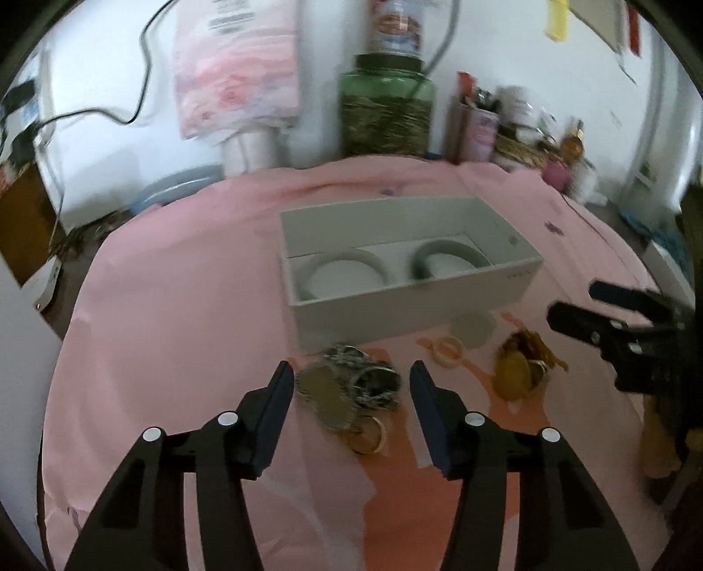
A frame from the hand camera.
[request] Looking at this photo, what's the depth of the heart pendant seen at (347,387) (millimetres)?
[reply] 139 mm
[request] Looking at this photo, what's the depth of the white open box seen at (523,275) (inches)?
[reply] 6.7 in
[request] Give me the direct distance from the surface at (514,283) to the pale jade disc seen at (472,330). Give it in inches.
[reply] 1.9 in
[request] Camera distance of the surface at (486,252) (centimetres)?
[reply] 22.9 cm
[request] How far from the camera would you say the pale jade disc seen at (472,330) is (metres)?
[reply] 0.176 m
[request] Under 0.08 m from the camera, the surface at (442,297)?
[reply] no
